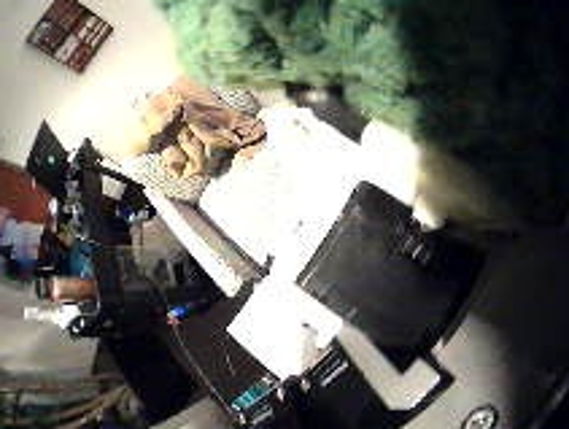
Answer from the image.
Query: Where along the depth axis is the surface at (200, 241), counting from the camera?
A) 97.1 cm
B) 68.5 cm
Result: B
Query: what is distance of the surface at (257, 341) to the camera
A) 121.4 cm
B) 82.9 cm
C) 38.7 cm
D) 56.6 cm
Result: C
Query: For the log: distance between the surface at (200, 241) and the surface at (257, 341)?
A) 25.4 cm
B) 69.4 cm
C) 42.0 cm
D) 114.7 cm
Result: C
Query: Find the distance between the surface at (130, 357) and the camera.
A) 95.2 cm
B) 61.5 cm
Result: A
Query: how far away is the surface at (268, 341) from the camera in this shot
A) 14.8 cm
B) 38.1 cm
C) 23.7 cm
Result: B
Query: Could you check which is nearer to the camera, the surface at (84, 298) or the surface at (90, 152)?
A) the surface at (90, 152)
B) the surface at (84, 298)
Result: B
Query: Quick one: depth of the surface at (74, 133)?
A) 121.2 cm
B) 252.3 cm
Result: A
